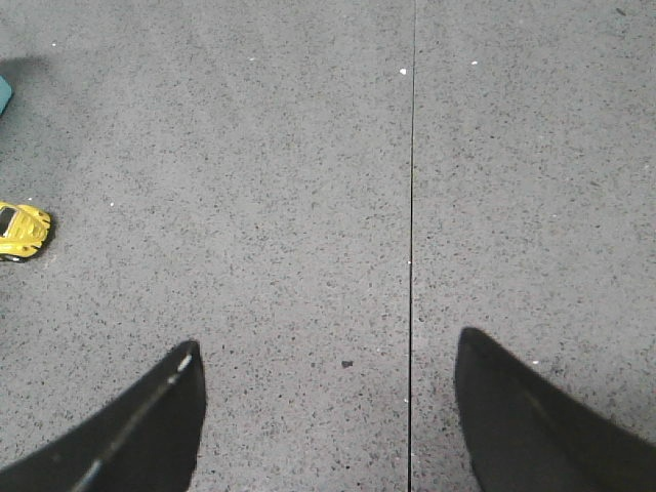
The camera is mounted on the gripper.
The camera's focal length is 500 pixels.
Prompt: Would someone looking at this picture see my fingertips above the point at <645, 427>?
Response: Yes.

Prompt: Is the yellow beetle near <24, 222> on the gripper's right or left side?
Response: Going by the photo, left.

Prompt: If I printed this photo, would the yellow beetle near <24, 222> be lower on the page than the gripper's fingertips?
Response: No.

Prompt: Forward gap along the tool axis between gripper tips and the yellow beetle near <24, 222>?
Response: Still 28.4 centimeters.

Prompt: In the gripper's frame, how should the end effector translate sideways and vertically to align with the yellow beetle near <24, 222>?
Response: Shift 24.5 centimeters to the left and 6.3 centimeters down.

